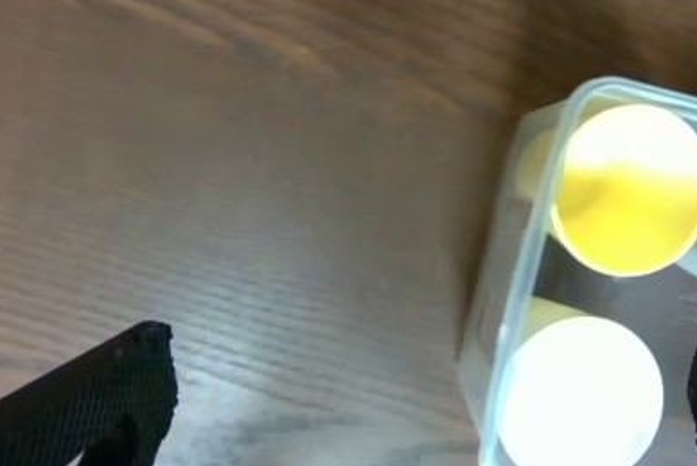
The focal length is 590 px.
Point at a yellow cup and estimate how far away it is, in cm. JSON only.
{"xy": [633, 198], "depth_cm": 31.0}
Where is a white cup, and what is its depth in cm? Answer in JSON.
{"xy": [582, 411], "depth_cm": 25.5}
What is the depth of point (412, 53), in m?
0.330
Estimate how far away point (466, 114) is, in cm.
33.6
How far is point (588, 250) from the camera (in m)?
0.290
